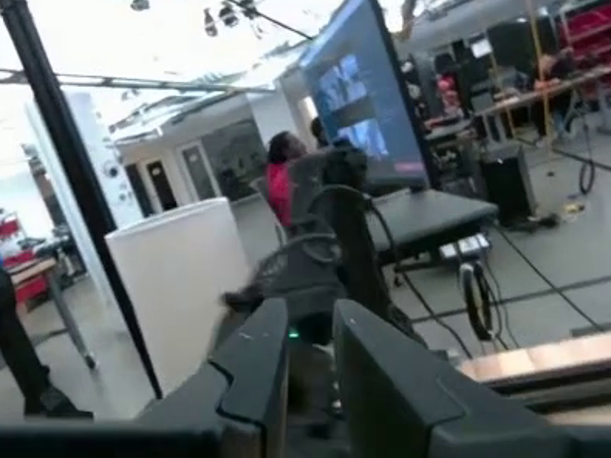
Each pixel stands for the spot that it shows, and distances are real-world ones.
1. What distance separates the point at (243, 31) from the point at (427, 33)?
Just about 1854mm.
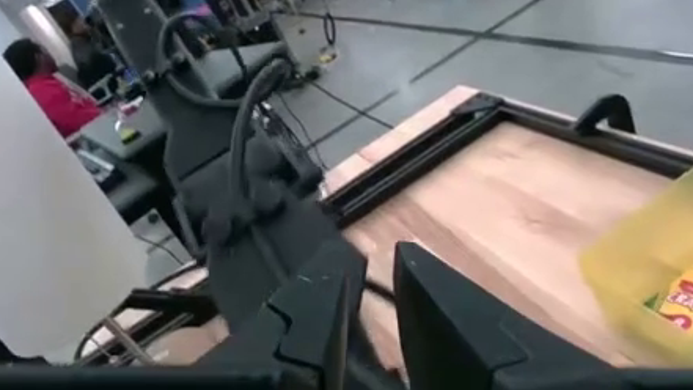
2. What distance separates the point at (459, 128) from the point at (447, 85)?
Just about 2343mm.
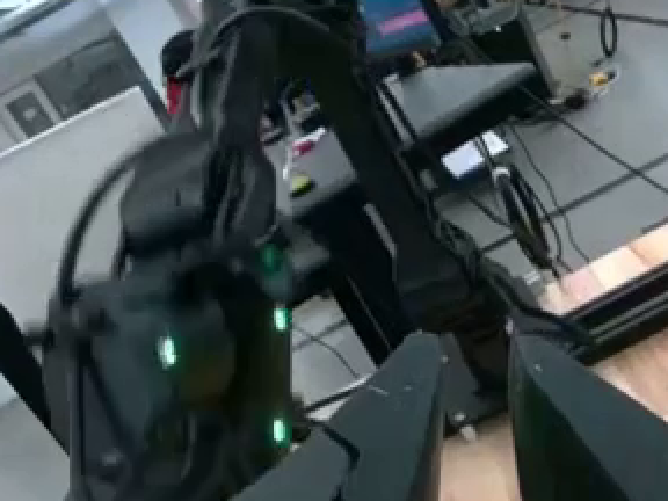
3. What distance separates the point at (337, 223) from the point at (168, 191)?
Just about 793mm.
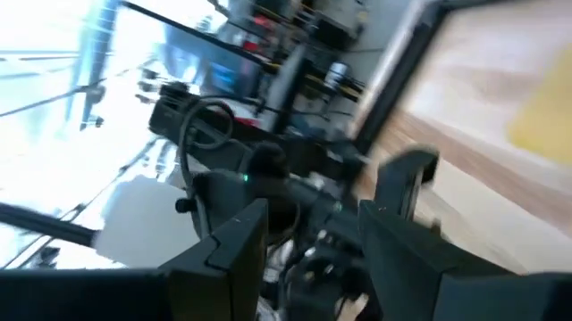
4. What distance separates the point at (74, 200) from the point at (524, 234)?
Just about 4286mm.
